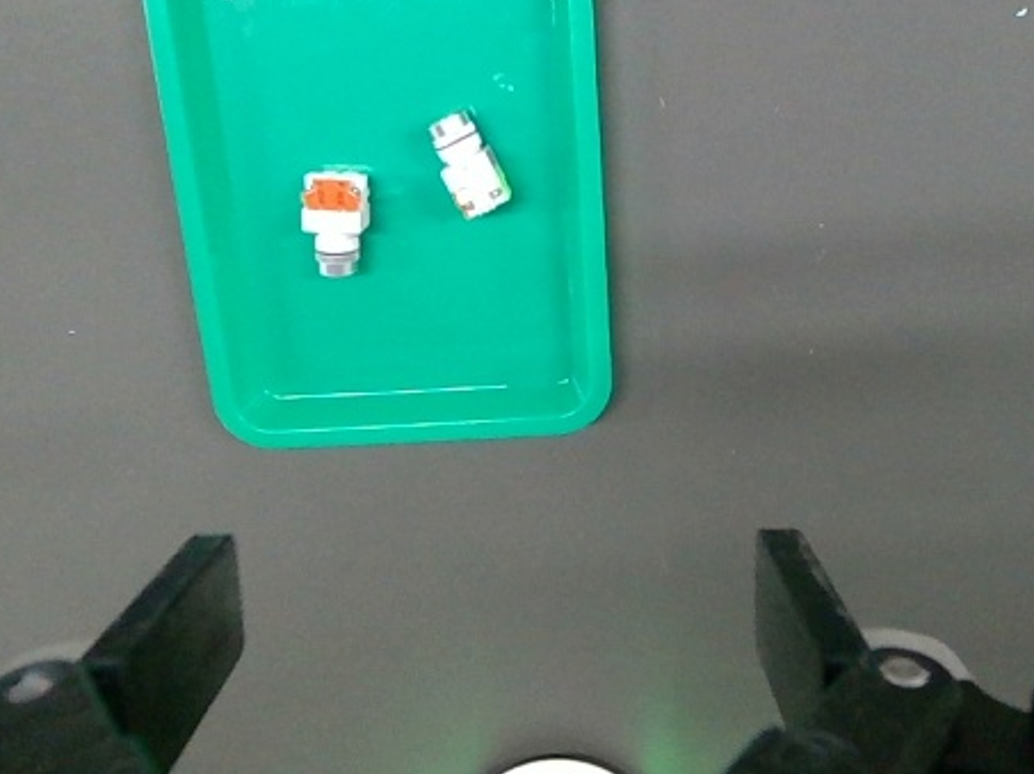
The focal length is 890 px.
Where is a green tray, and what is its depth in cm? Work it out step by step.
Location: (318, 39)
Endpoints: (177, 192), (598, 164)
Size in pixels = √((598 − 177)² + (192 − 164)²) = 422 px
True size ≈ 26.1 cm
Distance from the camera = focal length × true size / size in pixels = 890 × 26.1 / 422 = 55.0 cm
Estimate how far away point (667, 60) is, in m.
0.552
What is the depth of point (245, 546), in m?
0.643
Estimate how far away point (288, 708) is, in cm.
68.1
